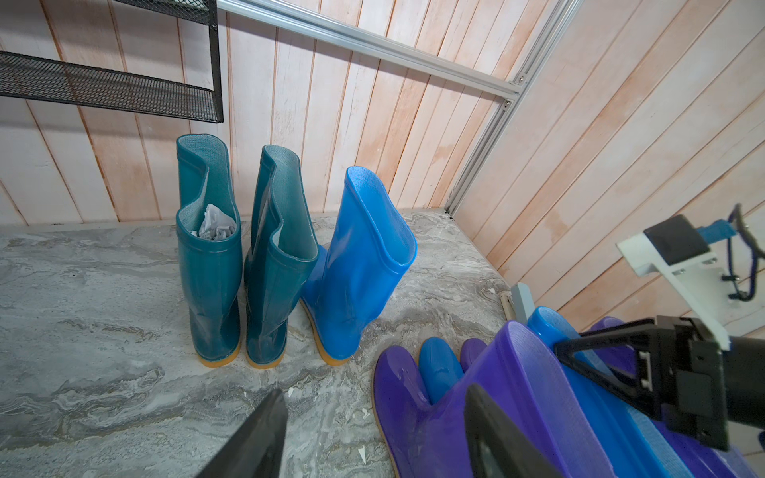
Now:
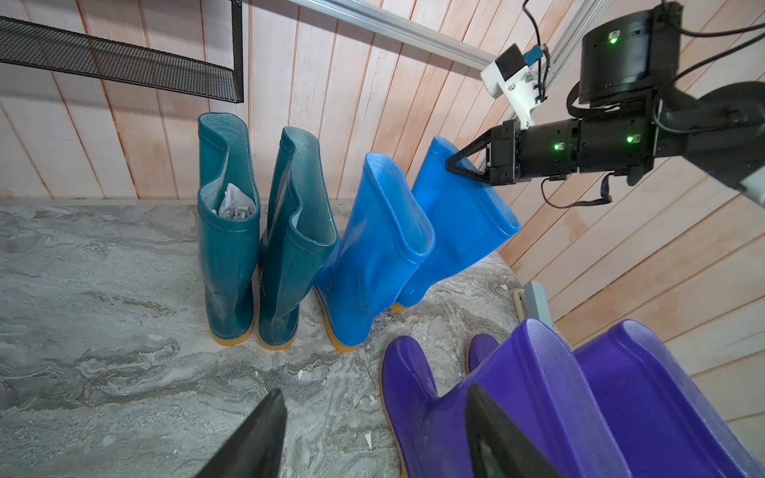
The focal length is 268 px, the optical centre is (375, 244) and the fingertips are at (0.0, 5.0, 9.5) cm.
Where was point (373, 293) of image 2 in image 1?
[359, 305]
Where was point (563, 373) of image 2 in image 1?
[546, 372]
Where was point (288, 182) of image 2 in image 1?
[269, 200]
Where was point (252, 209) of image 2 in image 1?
[233, 228]
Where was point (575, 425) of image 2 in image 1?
[558, 424]
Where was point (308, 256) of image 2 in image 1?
[290, 272]
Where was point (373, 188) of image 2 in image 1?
[355, 201]
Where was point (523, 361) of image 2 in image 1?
[506, 364]
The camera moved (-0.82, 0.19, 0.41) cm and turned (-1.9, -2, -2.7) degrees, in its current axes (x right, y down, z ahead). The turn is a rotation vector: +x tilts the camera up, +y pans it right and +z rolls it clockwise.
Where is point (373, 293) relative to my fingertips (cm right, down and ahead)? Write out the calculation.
In image 1: (359, 305)
Lens distortion: small
Corrected for the turn = (359, 305) rotated by (1.9, 2, 2.7) degrees = (366, 295)
Disparity in x = 366 - 373 = -7 px, too small to triangulate
Depth by eye ≈ 33.2 cm
Right of the camera ≈ -0.3 cm
Down from the camera ≈ 5.7 cm
From the fingertips = (right, down, depth) - fingertips = (-0.3, 5.7, 33.2) - (0.0, 5.0, 9.5) = (-0.3, 0.7, 23.7) cm
Would closing now pinch that exact spot? no
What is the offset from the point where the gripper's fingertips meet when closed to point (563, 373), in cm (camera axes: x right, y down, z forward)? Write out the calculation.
In image 1: (546, 372)
Lens distortion: small
Corrected for the turn = (546, 372) rotated by (1.9, 2, 2.7) degrees = (550, 372)
Disparity in x = 550 - 563 = -13 px
Pixels from centre = 550 - 375 = 175 px
Depth = (focal length · move right - pixels from centre · move ahead) / disparity = (268 · (-0.82) - 175 · 0.41) / (-13) = (-219.76 - 71.75) / (-13) = -291.51 / (-13) = 22.4 cm
Right of the camera ≈ 15.7 cm
Down from the camera ≈ 10.1 cm
From the fingertips = (right, down, depth) - fingertips = (15.7, 10.1, 22.4) - (0.0, 5.0, 9.5) = (15.7, 5.1, 12.9) cm
Would closing now pinch that exact spot? no
